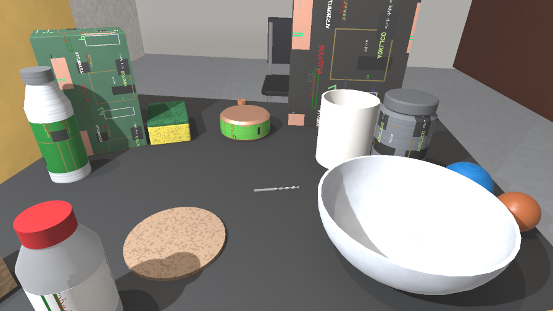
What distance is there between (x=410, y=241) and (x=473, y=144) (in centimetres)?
252.9

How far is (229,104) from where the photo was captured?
66.4 centimetres

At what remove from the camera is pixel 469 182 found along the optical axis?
31.5 cm

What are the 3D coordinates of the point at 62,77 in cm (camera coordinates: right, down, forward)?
(-27.3, -10.0, 40.0)

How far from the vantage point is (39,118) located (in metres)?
0.356

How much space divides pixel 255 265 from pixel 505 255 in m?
0.207

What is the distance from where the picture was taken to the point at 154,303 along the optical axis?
25.6 centimetres

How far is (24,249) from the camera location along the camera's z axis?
7.40 inches

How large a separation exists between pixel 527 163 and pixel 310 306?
101.81 inches

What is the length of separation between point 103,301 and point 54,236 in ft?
0.211

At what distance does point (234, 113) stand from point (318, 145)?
6.34 inches

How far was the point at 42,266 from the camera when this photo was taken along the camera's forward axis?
186mm

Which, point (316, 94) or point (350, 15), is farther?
point (316, 94)

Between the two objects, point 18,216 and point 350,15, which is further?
point 350,15

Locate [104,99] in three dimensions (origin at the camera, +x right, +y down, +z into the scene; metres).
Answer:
(-0.239, -0.079, 0.436)

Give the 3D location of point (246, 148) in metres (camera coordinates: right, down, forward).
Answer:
(-0.047, -0.011, 0.495)

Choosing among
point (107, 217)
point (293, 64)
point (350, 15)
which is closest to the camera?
point (107, 217)

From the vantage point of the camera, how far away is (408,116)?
1.200 ft

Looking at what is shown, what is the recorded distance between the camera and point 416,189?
0.353 meters

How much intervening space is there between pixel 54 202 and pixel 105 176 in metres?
0.230

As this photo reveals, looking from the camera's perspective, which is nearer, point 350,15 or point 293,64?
point 350,15

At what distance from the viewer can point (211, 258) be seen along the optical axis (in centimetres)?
29.4

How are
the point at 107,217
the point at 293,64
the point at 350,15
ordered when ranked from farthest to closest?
1. the point at 293,64
2. the point at 350,15
3. the point at 107,217
